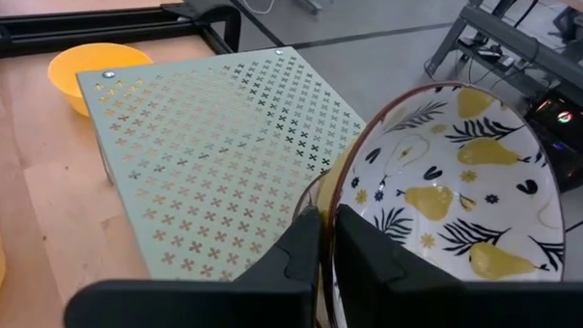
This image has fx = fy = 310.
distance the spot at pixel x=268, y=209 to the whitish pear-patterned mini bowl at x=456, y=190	0.116 m
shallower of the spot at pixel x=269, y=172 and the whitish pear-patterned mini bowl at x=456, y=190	the whitish pear-patterned mini bowl at x=456, y=190
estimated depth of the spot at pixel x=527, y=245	0.145 m
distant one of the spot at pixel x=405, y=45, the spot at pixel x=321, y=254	the spot at pixel x=405, y=45
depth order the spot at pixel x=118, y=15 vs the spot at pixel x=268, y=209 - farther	the spot at pixel x=118, y=15
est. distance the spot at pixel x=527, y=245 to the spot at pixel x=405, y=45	3.099 m
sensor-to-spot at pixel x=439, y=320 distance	0.041 m
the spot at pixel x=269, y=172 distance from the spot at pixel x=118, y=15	0.462 m
